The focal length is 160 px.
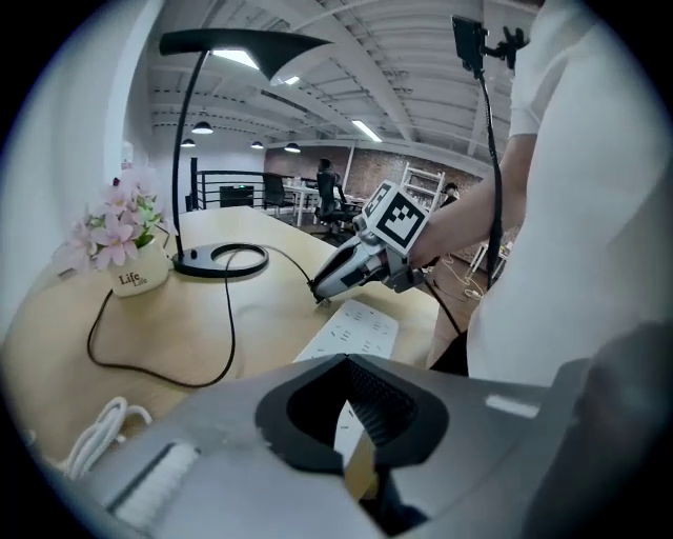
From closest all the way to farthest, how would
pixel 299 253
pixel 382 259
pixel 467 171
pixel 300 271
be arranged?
pixel 382 259 < pixel 300 271 < pixel 299 253 < pixel 467 171

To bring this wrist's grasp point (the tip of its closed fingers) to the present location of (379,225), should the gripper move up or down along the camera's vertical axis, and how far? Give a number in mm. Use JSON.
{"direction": "up", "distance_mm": 109}

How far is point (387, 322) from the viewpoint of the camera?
0.728ft

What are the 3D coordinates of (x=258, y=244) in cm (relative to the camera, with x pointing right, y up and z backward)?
(-22.8, 7.6, -41.4)

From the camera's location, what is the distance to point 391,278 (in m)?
0.242

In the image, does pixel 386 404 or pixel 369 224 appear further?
pixel 369 224

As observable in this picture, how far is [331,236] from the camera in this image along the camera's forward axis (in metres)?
2.745

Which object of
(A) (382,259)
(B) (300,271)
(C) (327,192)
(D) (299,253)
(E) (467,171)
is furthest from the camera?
(E) (467,171)

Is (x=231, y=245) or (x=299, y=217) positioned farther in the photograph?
(x=299, y=217)

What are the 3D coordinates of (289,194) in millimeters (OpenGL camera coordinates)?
(-1040, 1624, -3048)

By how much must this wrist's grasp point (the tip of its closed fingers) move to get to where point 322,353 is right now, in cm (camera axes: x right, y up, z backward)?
(-2.7, -3.5, -5.1)

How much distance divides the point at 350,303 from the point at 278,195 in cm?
287.9

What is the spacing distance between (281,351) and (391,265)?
18.1 cm

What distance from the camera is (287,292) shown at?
10.90 inches

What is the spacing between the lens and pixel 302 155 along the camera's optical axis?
4.670 m

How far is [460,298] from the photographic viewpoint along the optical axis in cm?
199.0

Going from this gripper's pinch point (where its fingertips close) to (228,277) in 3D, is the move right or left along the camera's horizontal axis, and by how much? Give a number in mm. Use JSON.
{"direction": "left", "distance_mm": 221}

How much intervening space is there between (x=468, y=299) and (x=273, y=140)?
737.3cm

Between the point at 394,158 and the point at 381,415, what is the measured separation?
492.3 cm

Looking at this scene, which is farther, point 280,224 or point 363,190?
point 363,190

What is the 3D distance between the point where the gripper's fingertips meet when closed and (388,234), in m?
0.138

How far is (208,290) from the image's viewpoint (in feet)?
0.753

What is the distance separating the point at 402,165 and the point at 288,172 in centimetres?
388.6

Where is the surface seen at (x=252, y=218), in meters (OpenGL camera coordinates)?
(-0.372, 0.230, -0.615)

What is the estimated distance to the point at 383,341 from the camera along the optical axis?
189mm

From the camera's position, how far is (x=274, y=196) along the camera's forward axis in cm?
253.5

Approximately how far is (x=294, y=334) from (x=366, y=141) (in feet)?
17.104
